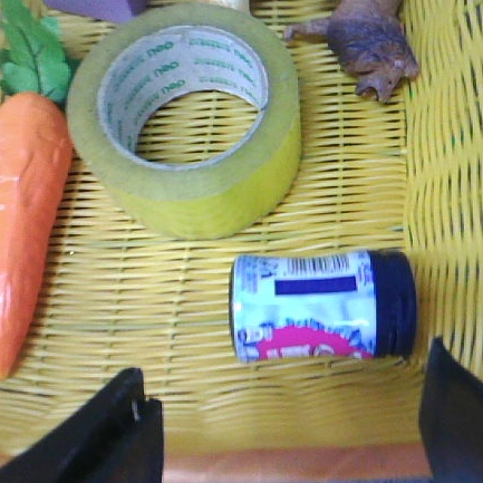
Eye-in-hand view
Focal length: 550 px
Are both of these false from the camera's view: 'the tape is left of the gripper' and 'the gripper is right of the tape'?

no

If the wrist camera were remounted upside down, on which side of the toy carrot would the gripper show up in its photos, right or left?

left

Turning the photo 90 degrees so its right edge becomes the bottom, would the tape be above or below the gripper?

above

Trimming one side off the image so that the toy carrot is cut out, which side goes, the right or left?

left

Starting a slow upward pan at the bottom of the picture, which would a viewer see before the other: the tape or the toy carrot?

the toy carrot

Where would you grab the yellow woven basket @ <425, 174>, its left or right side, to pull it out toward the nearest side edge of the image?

right

